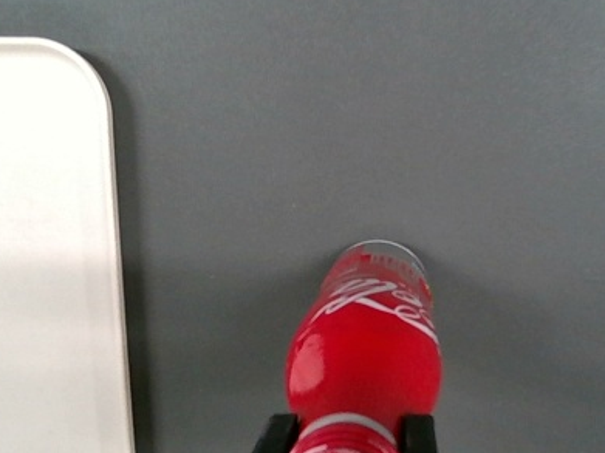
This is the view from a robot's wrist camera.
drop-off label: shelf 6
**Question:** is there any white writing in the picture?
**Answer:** yes, there is

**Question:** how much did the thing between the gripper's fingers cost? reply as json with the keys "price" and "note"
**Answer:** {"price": null, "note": "can't tell the price from a photo"}

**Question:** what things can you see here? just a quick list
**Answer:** a red bottle, a white tray, black gripper tips, a grey surface

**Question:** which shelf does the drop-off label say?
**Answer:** shelf 6

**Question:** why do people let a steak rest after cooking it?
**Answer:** resting helps the meat hold on to its juices when you cut it.

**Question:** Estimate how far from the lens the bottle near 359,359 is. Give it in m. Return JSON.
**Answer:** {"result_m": 0.171}

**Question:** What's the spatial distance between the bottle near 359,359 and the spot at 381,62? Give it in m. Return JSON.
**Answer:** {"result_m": 0.174}

